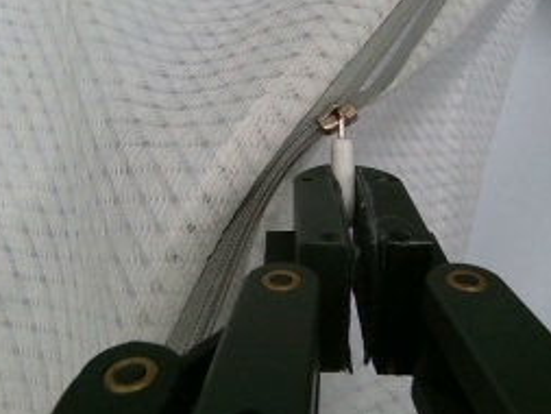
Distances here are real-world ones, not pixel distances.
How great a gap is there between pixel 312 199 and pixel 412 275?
26 mm

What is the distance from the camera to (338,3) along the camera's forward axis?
119 mm

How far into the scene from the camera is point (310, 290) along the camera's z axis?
0.070 m

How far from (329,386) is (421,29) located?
0.376 feet

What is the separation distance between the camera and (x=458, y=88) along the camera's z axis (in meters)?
0.190

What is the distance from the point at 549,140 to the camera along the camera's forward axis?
0.219 m

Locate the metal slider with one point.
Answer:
(336, 116)

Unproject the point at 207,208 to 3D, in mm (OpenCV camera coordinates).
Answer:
(-14, 0, 103)

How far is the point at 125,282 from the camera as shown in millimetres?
116

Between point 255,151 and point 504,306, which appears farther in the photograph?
point 255,151

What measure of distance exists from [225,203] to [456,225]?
11.6 centimetres

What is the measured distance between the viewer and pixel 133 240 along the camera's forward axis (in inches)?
4.63

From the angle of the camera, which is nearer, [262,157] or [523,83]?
[262,157]

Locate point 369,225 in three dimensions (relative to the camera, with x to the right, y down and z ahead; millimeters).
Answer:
(18, 3, 88)

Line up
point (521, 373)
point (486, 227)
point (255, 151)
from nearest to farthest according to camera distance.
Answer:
point (521, 373), point (255, 151), point (486, 227)

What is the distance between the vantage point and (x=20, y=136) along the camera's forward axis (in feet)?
0.493

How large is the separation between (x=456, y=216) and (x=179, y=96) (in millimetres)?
115

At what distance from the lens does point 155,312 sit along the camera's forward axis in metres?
0.109
